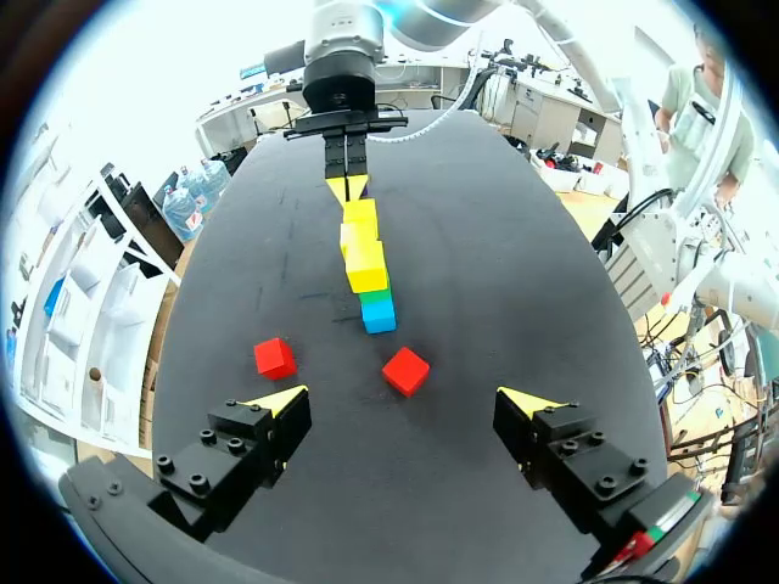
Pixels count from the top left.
**Down or up in the picture: which way must the yellow cube located at (366, 268) go to end up at the red cube located at (407, 371)? Format: JSON**
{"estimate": "down"}

**Is a finger opening of 7.3 centimeters wide enough for the yellow cube located at (366, 268)? Format: JSON**
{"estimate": true}

**Is the red cube located at (407, 371) narrow enough to fit between gripper fingers opened all the way to 7 centimeters? Format: JSON**
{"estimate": true}

